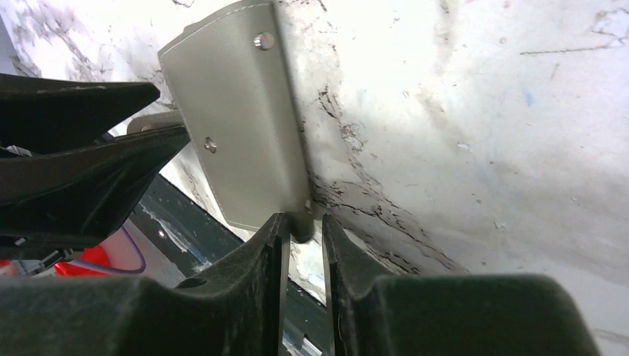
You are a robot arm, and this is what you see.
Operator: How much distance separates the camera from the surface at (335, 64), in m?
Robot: 0.121 m
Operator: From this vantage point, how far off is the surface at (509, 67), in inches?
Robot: 3.3 in
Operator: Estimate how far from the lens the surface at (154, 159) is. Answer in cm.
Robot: 18.5 cm
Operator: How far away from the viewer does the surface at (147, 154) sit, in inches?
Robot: 7.0 in
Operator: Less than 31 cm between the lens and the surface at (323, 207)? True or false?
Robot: true
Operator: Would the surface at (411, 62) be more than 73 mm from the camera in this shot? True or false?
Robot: true
